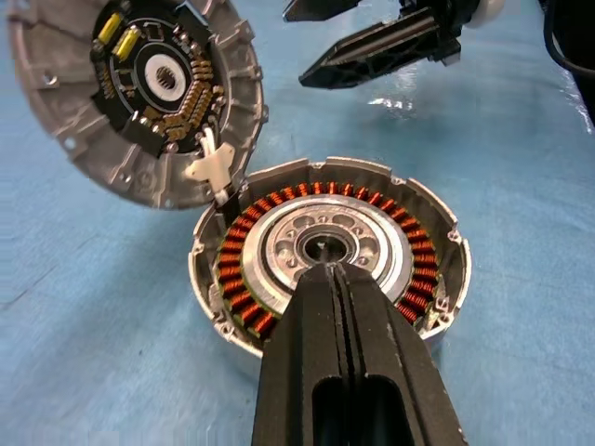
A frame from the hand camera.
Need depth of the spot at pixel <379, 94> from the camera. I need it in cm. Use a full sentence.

The camera sees the spot at pixel <379, 94> at a depth of 26.3 cm.

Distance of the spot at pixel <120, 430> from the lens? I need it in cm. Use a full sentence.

The distance between the lens and the spot at pixel <120, 430> is 11.7 cm.

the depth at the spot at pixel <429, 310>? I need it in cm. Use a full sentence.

The range from the camera to the spot at pixel <429, 310> is 11.8 cm.

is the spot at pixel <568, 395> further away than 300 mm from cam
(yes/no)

No.

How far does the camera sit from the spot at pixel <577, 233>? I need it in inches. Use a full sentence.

The depth of the spot at pixel <577, 233> is 6.9 in.

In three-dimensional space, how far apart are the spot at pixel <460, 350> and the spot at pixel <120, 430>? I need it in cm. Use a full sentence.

The vector from the spot at pixel <460, 350> to the spot at pixel <120, 430> has a length of 12.0 cm.

